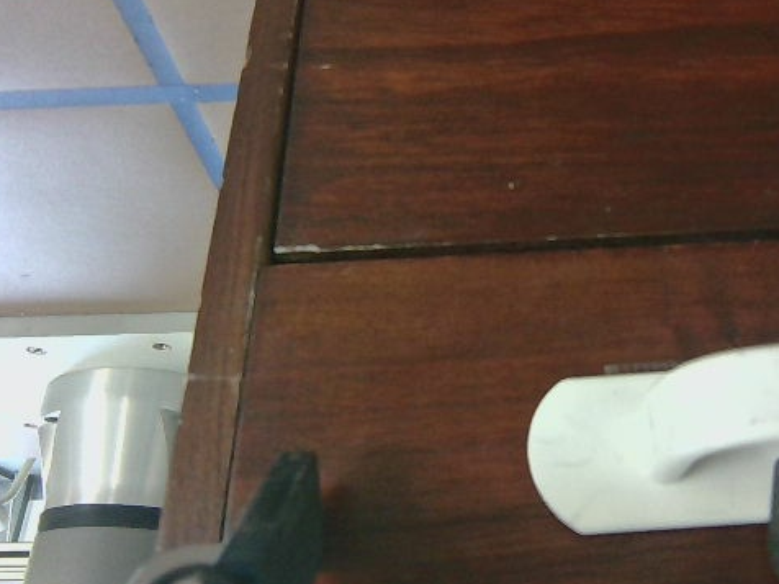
Is the white handle seen at column 742, row 424 sitting left or right of the fingertips? Format: JSON
Answer:
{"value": "right"}
Is the drawer seen at column 414, row 416 sitting left or right of the fingertips? Format: JSON
Answer:
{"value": "left"}
From the hand camera, give the drawer seen at column 414, row 416's vertical offset from the gripper centerline. (in centimeters) Format: JSON Count down as positive.
Answer:
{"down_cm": -0.9}
Say whether I should move up or down, in my camera's view, to point at the white handle seen at column 742, row 424. Format: JSON
Answer:
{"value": "up"}
